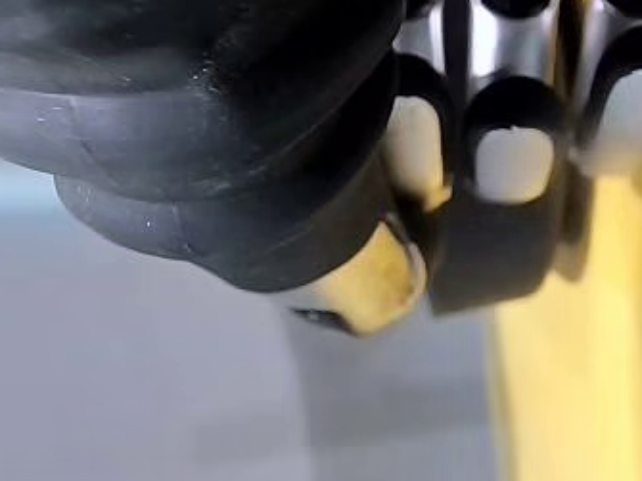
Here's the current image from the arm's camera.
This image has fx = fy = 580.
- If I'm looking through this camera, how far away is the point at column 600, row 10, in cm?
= 10.3
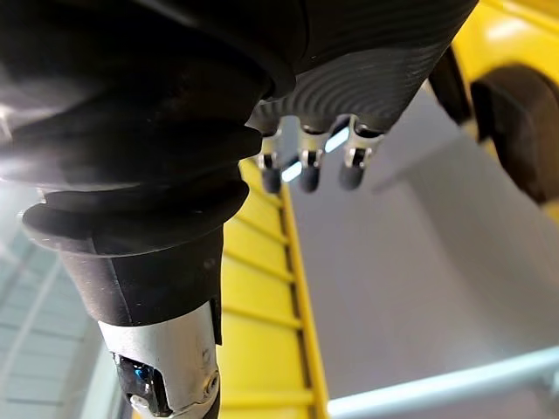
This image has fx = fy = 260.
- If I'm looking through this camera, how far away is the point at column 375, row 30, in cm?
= 6.3
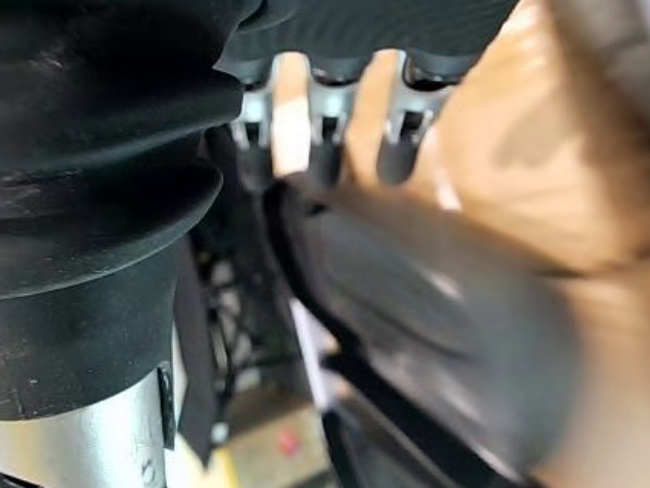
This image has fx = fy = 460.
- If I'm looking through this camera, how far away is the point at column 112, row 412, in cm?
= 7.1
